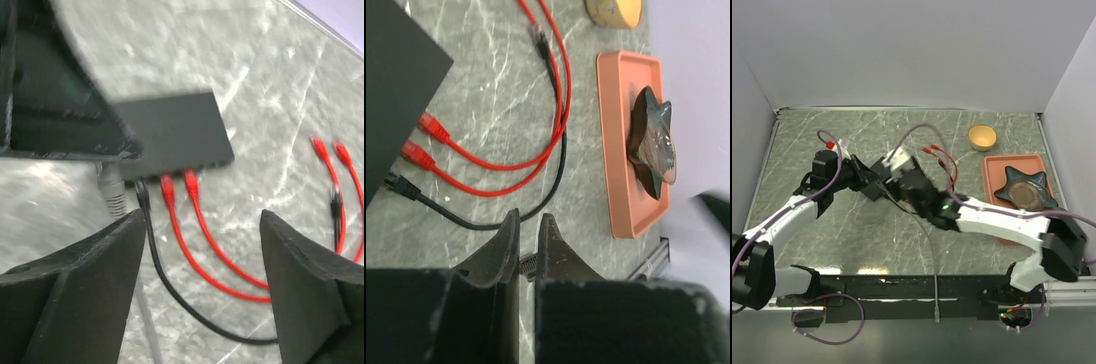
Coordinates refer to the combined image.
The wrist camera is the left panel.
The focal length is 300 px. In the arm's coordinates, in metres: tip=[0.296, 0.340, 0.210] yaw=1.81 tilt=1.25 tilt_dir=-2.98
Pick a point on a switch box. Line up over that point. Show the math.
Switch box: at (179, 136)
Spot straight below the gripper: (170, 260)
Offset right in the picture ≈ 0.002 m
Offset up in the picture ≈ 0.139 m
Picture right, in the arm's axes = (cos(yaw), sin(yaw)) = (cos(1.81), sin(1.81)) = (-0.237, 0.972)
Picture up, in the arm's axes = (-sin(yaw), cos(yaw)) = (-0.972, -0.237)
Move = offset right × picture right + offset up × picture up = 0.002 × (-0.237, 0.972) + 0.139 × (-0.972, -0.237) = (-0.136, -0.031) m
Target = tip + move = (0.296, 0.340) + (-0.136, -0.031) = (0.160, 0.309) m
Distance to move = √((-0.136)² + (-0.031)²) = 0.139 m
Lined up before the move (within 0.02 m)? 0.139 ≥ 0.02, so no
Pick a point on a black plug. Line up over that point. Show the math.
Black plug: at (142, 189)
Spot straight below the gripper: (170, 260)
Offset right in the picture ≈ -0.036 m
Offset up in the picture ≈ 0.072 m
Picture right, in the arm's axes = (cos(yaw), sin(yaw)) = (cos(1.81), sin(1.81)) = (-0.237, 0.972)
Picture up, in the arm's axes = (-sin(yaw), cos(yaw)) = (-0.972, -0.237)
Move = offset right × picture right + offset up × picture up = -0.036 × (-0.237, 0.972) + 0.072 × (-0.972, -0.237) = (-0.061, -0.052) m
Target = tip + move = (0.296, 0.340) + (-0.061, -0.052) = (0.235, 0.288) m
Distance to move = √((-0.061)² + (-0.052)²) = 0.080 m
Lined up before the move (within 0.02 m)? 0.080 ≥ 0.02, so no
